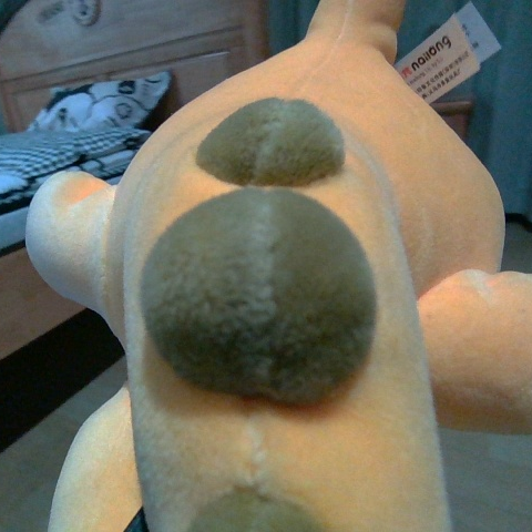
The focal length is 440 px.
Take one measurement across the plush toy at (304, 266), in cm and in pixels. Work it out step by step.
Real span ≈ 13.5 cm
Endpoints: (36, 266), (499, 266)
Span in pixels = 499 - 36 = 463 px
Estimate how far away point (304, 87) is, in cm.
12.5
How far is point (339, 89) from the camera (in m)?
0.125
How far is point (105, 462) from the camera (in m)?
0.100
